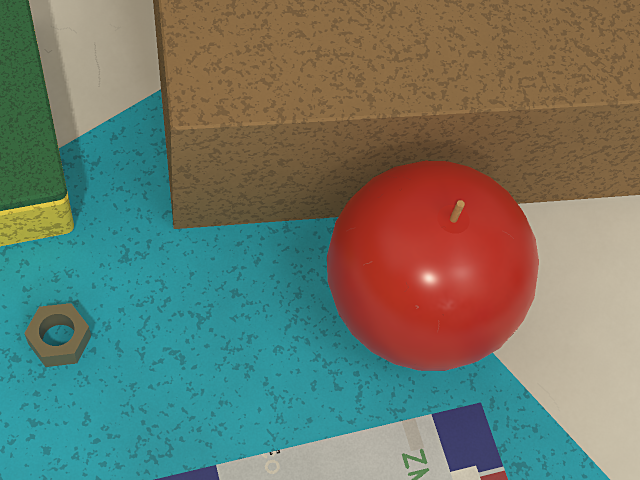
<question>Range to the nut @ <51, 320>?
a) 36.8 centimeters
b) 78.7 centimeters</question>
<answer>a) 36.8 centimeters</answer>
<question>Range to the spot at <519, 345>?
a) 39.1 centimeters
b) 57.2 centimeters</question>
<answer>a) 39.1 centimeters</answer>
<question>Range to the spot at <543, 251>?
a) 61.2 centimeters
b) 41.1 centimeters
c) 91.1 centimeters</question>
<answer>b) 41.1 centimeters</answer>
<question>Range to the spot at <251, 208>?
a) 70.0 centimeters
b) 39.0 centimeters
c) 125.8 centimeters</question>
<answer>b) 39.0 centimeters</answer>
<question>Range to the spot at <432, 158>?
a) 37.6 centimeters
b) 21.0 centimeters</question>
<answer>a) 37.6 centimeters</answer>
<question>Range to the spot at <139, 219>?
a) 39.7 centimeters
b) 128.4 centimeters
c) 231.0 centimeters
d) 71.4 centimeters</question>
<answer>a) 39.7 centimeters</answer>
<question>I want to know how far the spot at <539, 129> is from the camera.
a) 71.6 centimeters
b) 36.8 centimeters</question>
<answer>b) 36.8 centimeters</answer>
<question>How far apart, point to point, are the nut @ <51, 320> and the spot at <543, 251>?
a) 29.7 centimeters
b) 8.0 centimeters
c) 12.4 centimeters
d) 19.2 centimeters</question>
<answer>d) 19.2 centimeters</answer>
